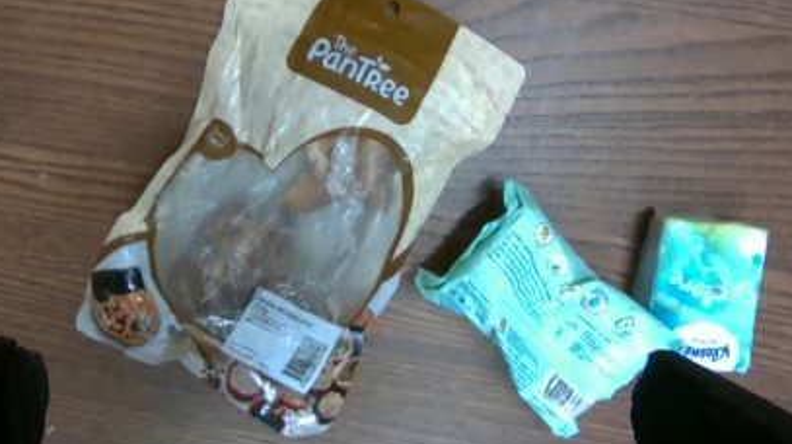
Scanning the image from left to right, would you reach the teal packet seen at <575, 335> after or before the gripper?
after

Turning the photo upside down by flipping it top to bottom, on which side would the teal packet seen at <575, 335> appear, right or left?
right

